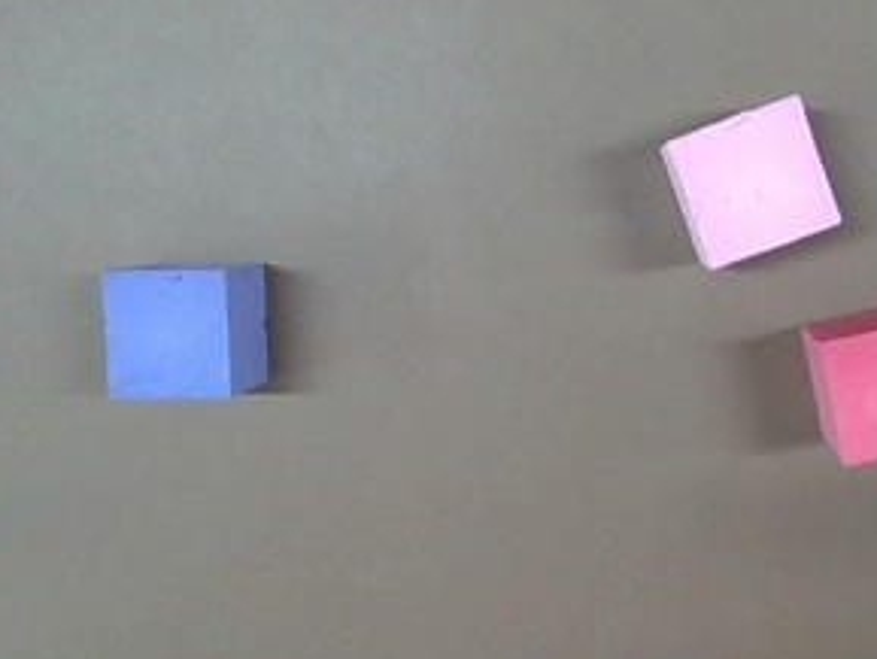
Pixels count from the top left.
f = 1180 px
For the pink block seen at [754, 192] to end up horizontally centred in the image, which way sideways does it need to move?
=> left
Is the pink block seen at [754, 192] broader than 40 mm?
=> yes
